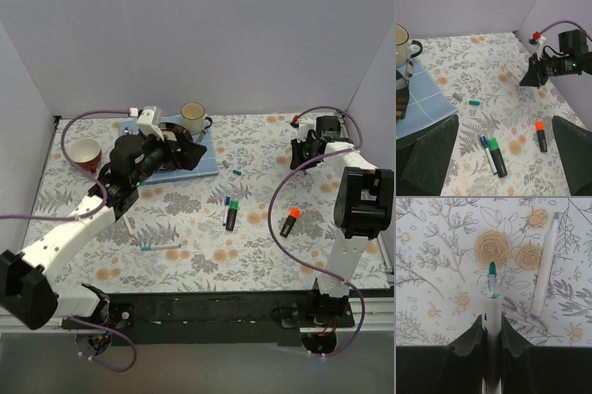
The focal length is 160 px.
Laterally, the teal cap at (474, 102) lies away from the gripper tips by 100 mm left.
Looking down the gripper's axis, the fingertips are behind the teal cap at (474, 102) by 225 mm.
